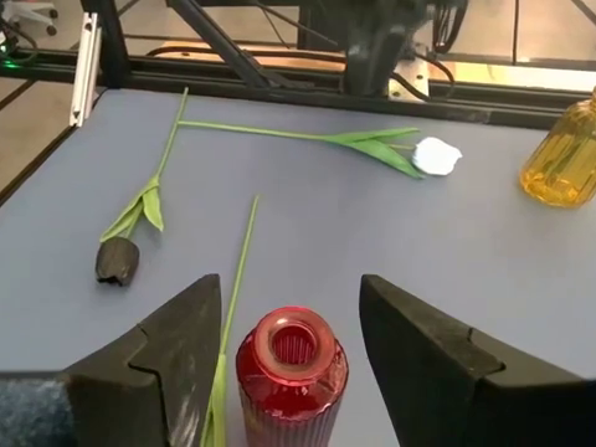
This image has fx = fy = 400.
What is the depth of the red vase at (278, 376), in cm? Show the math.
Actual size ≈ 4.7 cm
Endpoints: (237, 376), (347, 376)
Size in pixels = 347 − 237 = 110 px
Depth = focal length × actual size ÷ size in pixels = 400 × 4.7 ÷ 110 = 17.1 cm
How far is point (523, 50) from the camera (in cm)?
256.9
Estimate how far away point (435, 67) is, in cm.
57.4
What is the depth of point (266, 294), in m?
0.339
